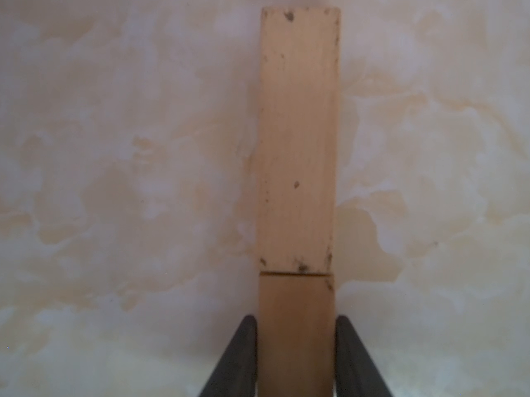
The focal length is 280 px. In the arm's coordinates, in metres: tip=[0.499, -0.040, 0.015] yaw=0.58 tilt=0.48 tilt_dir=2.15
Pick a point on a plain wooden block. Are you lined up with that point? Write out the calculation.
Plain wooden block: at (296, 355)
Spot straight below the gripper: (296, 328)
Gap right in the picture: about 0.001 m
Gap up in the picture: about 0.001 m
Picture right, in the arm's axes = (cos(yaw), sin(yaw)) = (cos(0.58), sin(0.58)) = (0.836, 0.548)
Picture up, in the arm's axes = (-sin(yaw), cos(yaw)) = (-0.548, 0.836)
Move = gap right * picture right + gap up * picture up = 0.001 * (0.836, 0.548) + 0.001 * (-0.548, 0.836) = (0.000, 0.001) m
Goal = tip + move = (0.499, -0.040) + (0.000, 0.001) = (0.499, -0.039) m
Length of the move = sqrt(0.000^2 + 0.001^2) = 0.001 m
Lined up (within 0.02 m)? 0.001 < 0.02, so yes
